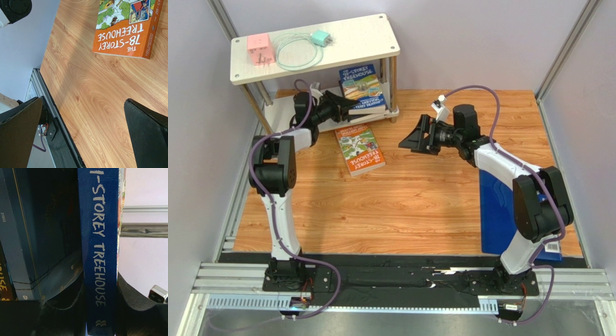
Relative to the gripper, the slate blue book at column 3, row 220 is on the left.
